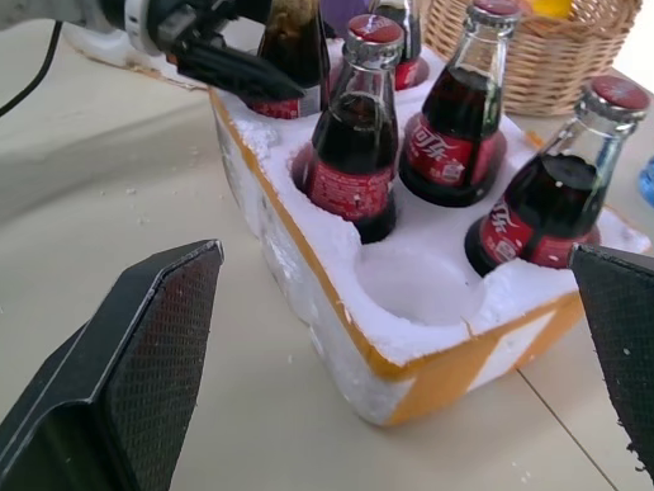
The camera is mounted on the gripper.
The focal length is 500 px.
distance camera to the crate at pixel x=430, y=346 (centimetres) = 22
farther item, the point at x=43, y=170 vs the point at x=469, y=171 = point at x=43, y=170
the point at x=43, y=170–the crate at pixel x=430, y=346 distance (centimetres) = 36
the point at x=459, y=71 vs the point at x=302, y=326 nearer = point at x=459, y=71
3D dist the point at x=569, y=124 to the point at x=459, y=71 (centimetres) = 7
